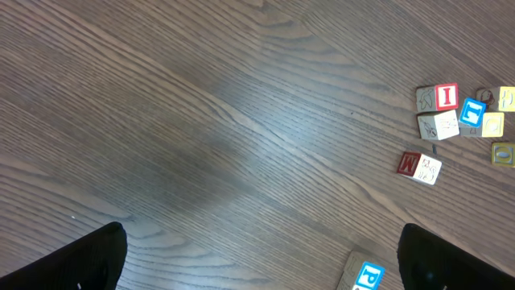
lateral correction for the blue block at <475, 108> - 26.0 centimetres right.
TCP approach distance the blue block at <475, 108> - 22.9 centimetres.
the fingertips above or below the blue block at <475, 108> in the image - Below.
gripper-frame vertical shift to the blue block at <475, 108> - 2.4 centimetres down.
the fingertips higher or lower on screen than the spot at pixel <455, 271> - Higher.
